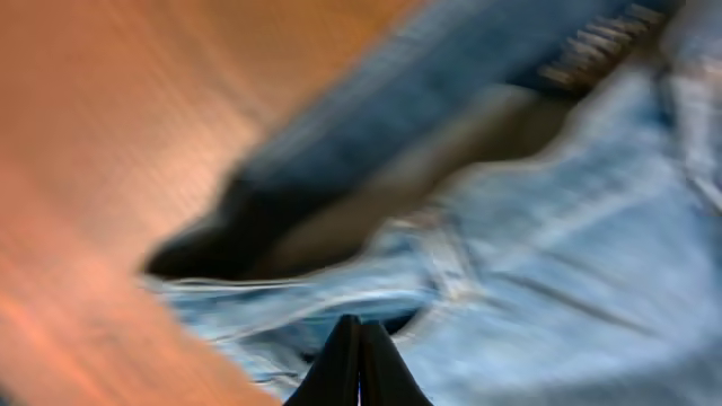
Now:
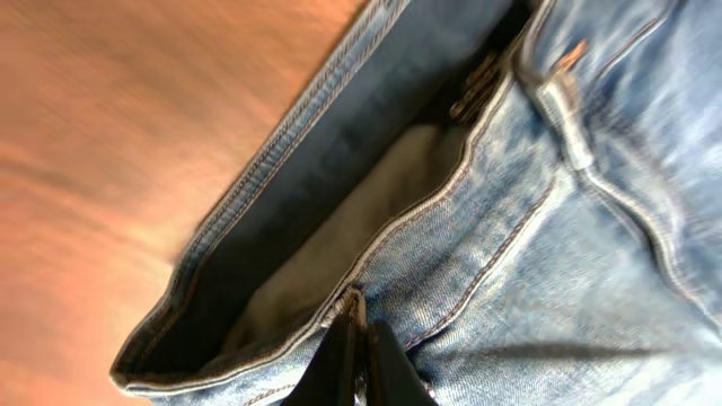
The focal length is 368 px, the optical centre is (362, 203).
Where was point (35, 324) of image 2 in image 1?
[150, 236]
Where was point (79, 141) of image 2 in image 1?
[298, 91]
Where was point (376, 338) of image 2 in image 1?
on the gripper
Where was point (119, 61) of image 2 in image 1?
[379, 36]
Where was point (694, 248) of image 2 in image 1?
out of view
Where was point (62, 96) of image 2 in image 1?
[309, 46]
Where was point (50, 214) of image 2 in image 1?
[228, 144]
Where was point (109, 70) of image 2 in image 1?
[366, 41]
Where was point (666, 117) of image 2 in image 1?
out of view
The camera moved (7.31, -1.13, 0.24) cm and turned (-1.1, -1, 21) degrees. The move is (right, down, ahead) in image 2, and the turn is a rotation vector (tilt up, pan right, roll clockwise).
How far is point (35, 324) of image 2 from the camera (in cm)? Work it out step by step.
Same point in image 1: (150, 236)
Lens distortion: small
Without the rotation = (150, 236) rotated by (1.1, 1, -21) degrees = (183, 300)
Shift in x = 183 - 35 = 148 px
Pixels from centre = 183 - 362 = -179 px
Depth = (focal length * move right - pixels from centre * move ahead) / shift = (368 * 7.31 - (-179) * 0.24) / 148 = (2690.08 - (-42.96)) / 148 = 2733.04 / 148 = 18.5 cm
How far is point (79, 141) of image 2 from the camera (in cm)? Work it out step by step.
Same point in image 1: (298, 91)
Lens distortion: small
Without the rotation = (298, 91) rotated by (1.1, 1, -21) degrees = (267, 113)
Shift in x = 267 - 79 = 188 px
Pixels from centre = 267 - 362 = -95 px
Depth = (focal length * move right - pixels from centre * move ahead) / shift = (368 * 7.31 - (-95) * 0.24) / 188 = (2690.08 - (-22.8)) / 188 = 2712.88 / 188 = 14.4 cm
